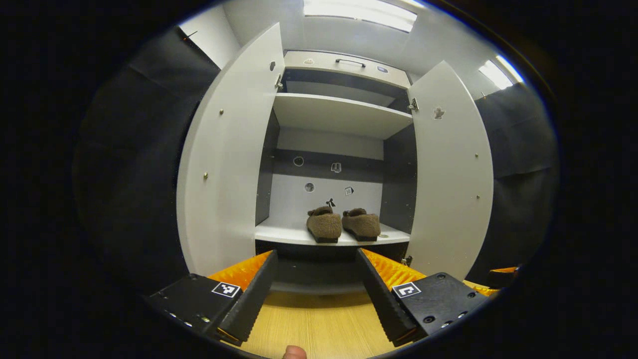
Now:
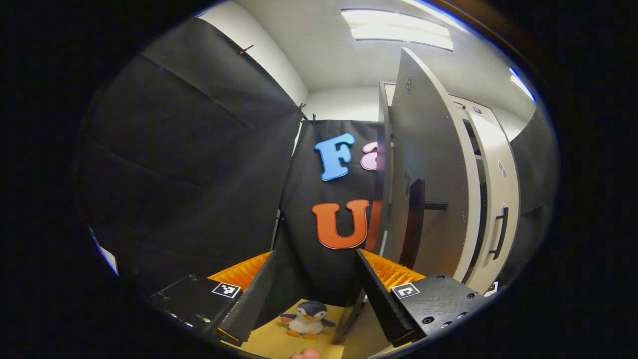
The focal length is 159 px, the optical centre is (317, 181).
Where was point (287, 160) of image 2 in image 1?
hidden
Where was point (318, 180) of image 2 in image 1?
hidden
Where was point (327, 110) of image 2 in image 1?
hidden
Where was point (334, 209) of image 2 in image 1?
hidden
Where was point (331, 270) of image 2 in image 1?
hidden
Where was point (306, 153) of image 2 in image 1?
hidden
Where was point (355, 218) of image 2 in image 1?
hidden
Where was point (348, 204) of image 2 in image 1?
hidden
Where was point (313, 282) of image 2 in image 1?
hidden
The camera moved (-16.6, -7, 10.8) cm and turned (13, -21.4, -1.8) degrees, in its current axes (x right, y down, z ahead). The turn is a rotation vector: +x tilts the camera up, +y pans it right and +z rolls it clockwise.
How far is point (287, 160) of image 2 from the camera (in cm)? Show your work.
In image 1: hidden, so can't triangulate
Depth: about 88.4 cm
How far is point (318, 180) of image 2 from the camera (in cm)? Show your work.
In image 1: hidden, so can't triangulate
Depth: about 87.1 cm
